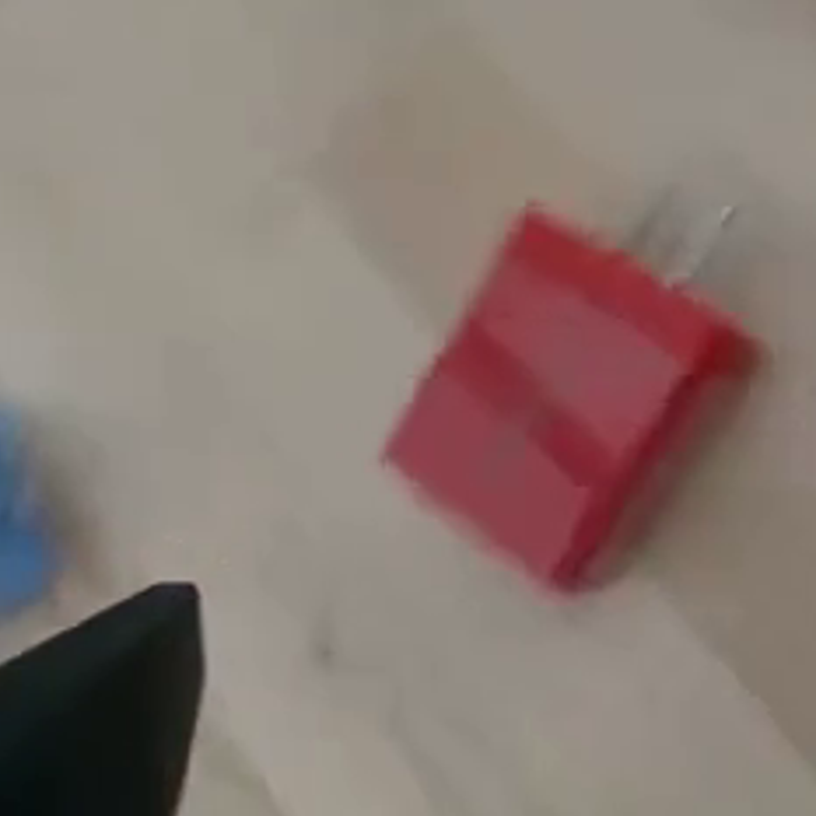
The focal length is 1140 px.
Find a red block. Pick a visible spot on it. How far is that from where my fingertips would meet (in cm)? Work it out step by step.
Where the fingertips would meet: at (576, 636), depth ≈ 10.9 cm
Red block: at (562, 383), depth ≈ 19.7 cm
Ahead = object depth − fingertip depth = 19.7 − 10.9 = 8.8 cm
Right of the fingertips ≈ 0.6 cm
Down from the fingertips ≈ -2.9 cm
Straight-line distance = √(ahead² + right² + down²) = √(8.8² + 0.6² + (-2.9)²) = 9.3 cm
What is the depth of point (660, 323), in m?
0.19
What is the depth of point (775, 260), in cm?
21.1
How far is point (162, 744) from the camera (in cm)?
9.7
